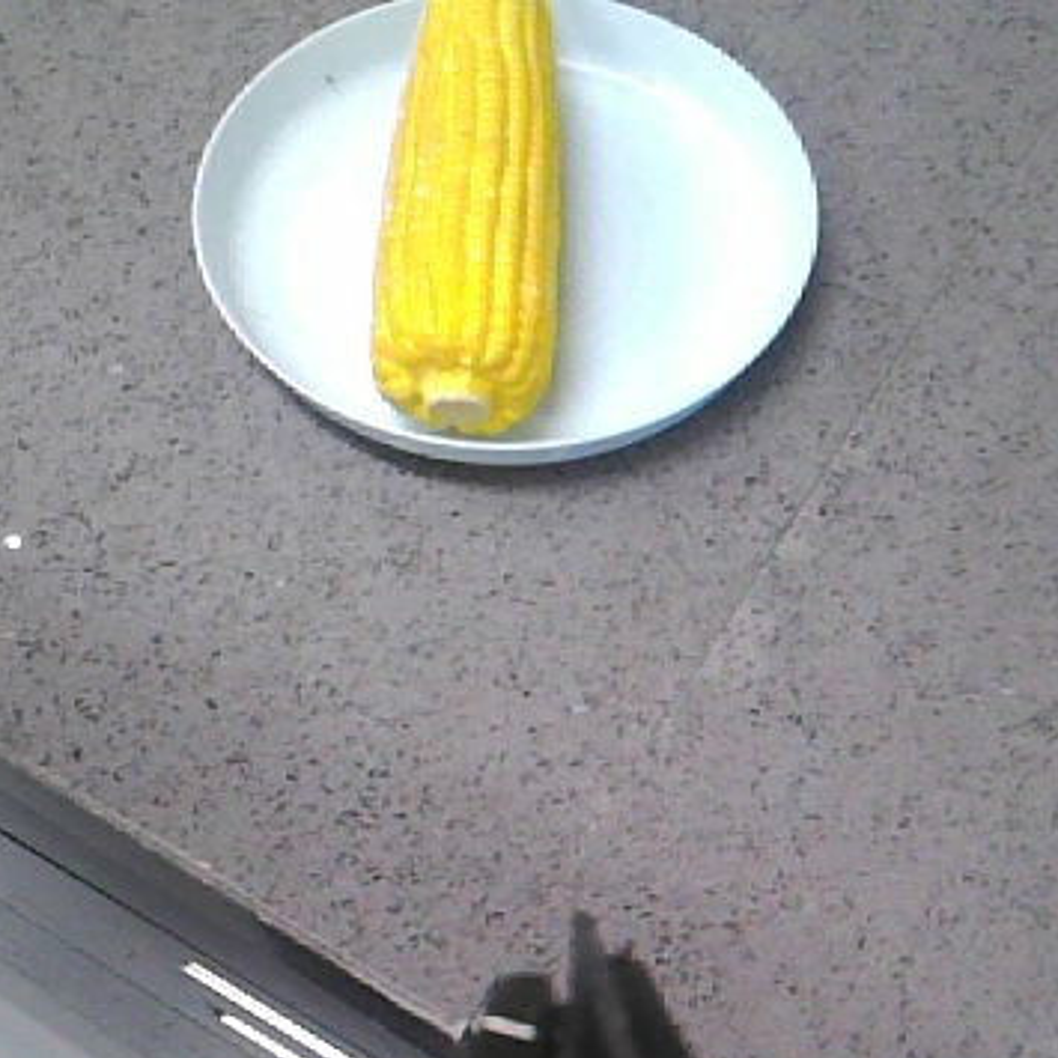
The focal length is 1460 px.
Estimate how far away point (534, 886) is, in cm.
35.7
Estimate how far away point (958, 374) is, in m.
0.434
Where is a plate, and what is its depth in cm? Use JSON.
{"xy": [695, 210], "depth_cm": 45.8}
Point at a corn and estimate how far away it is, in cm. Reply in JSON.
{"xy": [466, 204], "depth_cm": 39.5}
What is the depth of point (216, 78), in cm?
48.3
